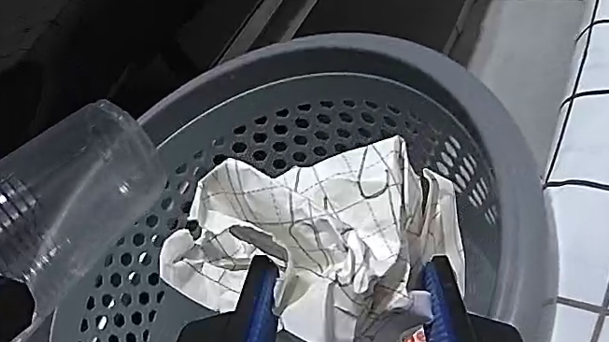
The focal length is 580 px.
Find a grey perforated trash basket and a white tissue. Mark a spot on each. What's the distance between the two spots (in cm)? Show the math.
Grey perforated trash basket: pixel (278, 108), depth ≈ 33.3 cm
White tissue: pixel (346, 226), depth ≈ 13.1 cm
Difference in the image plane ≈ 5.6 cm
Depth difference = 33.3 - 13.1 = 20.2 cm
Straight-line distance = sqrt(difference in the image plane^2 + depth difference^2) = sqrt(5.6^2 + 20.2^2) = 21.0 cm
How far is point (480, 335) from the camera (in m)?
0.093
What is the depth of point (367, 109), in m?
0.311
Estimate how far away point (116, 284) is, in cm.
32.4
